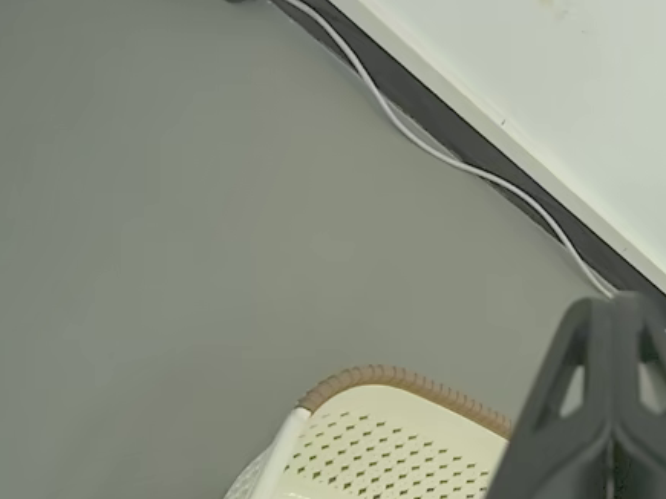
Query: The spot at pixel (532, 274) vs the spot at pixel (158, 300): is the first one nearer the camera? Write 1 for yes and 0 for no.
Result: 0
Query: How far off is the spot at pixel (147, 245) from the spot at pixel (86, 215)? Report lengths in centimeters. Round it.
Result: 4 centimetres.
Query: Find the distance between the spot at pixel (74, 58) and the camera. Report lengths in centimeters. Round it.
Result: 58 centimetres.
Query: depth of the spot at pixel (86, 215)
Report lengths in centimeters. Round it.
Result: 54 centimetres.
